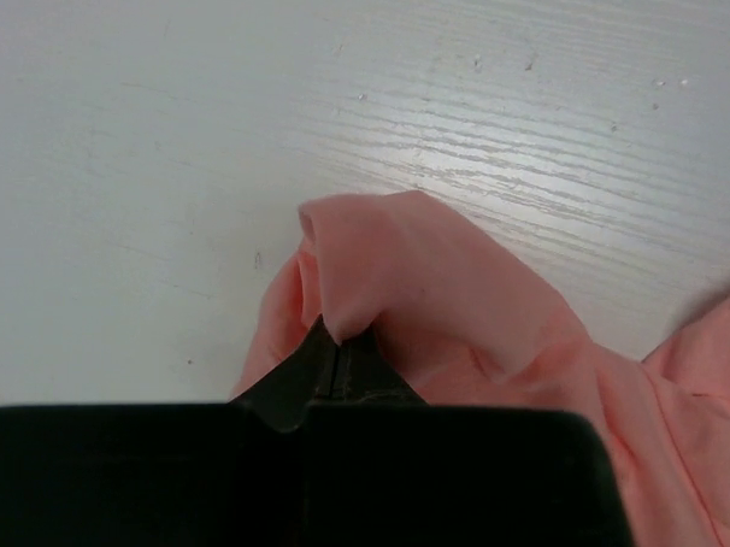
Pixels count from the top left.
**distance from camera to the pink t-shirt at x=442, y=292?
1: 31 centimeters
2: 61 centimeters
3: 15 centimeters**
3

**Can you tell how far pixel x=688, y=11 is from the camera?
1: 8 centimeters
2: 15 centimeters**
2

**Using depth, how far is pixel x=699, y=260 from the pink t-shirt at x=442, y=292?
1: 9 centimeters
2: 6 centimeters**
1

